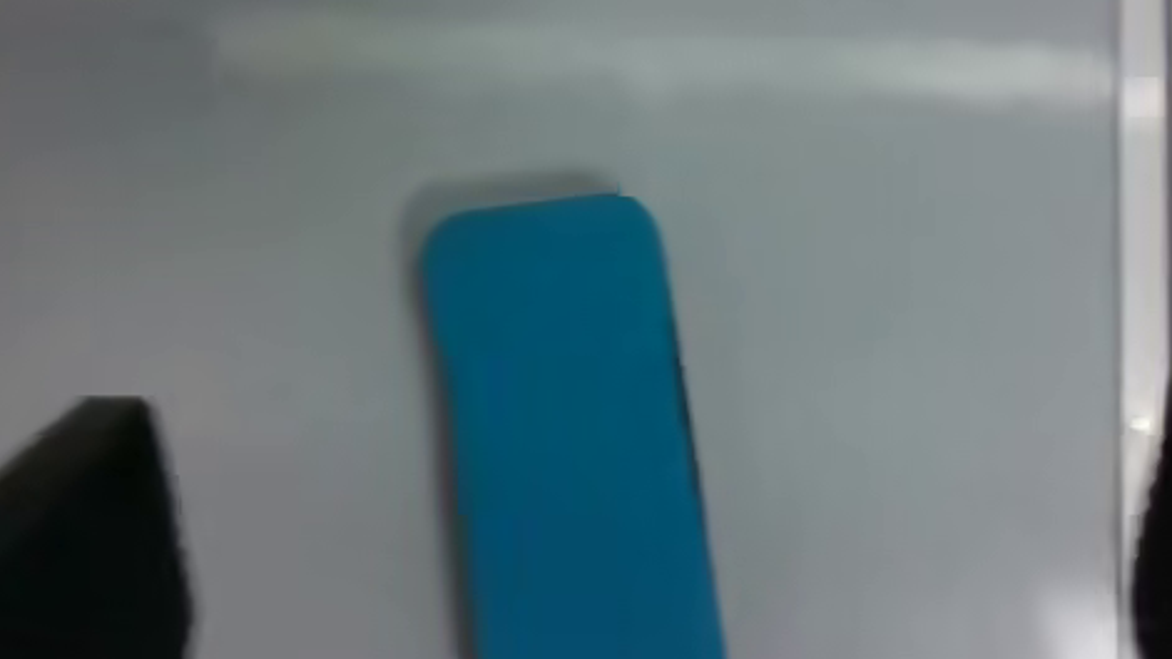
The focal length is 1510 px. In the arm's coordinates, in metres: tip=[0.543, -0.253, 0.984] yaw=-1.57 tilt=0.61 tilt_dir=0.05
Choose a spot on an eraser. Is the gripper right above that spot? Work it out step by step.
Eraser: pixel (568, 468)
Going straight down, the gripper lands at: (636, 501)
Offset right in the image ≈ -0.014 m
Offset up in the image ≈ 0.007 m
Image right, in the arm's axes = (cos(yaw), sin(yaw)) = (cos(-1.57), sin(-1.57)) = (0.001, -1.000)
Image up, in the arm's axes = (-sin(yaw), cos(yaw)) = (1.000, 0.001)
Move = offset right * image right + offset up * image up = -0.014 * (0.001, -1.000) + 0.007 * (1.000, 0.001) = (0.007, 0.014) m
Goal = tip + move = (0.543, -0.253) + (0.007, 0.014) = (0.550, -0.239) m
Distance to move = sqrt(0.007^2 + 0.014^2) = 0.016 m
Lined up (within 0.02 m)? 0.016 < 0.02, so yes
